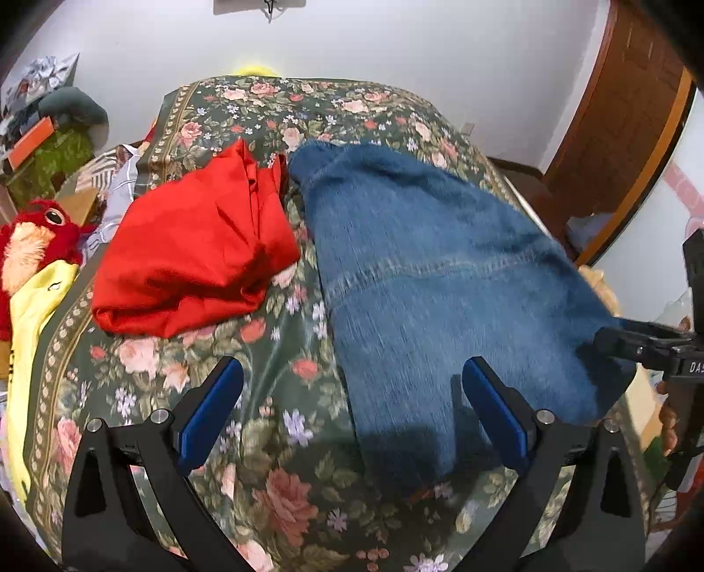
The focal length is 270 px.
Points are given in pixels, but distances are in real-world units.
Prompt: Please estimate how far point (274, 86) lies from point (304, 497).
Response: 27.2 in

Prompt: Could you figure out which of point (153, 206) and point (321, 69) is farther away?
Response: point (321, 69)

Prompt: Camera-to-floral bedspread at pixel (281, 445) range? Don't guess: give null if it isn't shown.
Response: 6.2 in

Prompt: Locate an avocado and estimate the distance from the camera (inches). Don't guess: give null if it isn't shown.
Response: null

